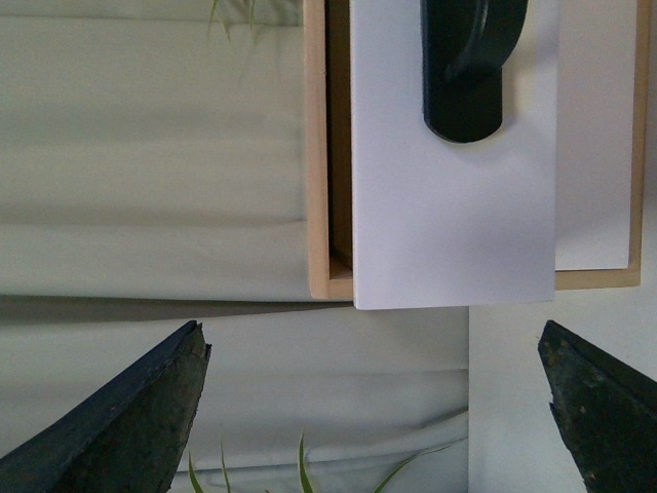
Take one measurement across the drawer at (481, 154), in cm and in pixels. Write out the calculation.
Actual size ≈ 7.5 cm
Edges: (352, 154), (555, 154)
Apparent size = 555 − 352 = 203 px
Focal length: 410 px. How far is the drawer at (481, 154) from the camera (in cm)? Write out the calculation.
Distance from the camera = focal length × actual size / apparent size = 410 × 7.5 / 203 = 15.1 cm
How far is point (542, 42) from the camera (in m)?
0.15
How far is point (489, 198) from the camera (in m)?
0.15
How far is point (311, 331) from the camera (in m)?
0.47
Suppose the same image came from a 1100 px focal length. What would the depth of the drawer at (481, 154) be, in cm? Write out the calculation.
Distance from the camera = focal length × actual size / apparent size = 1100 × 7.5 / 203 = 40.6 cm
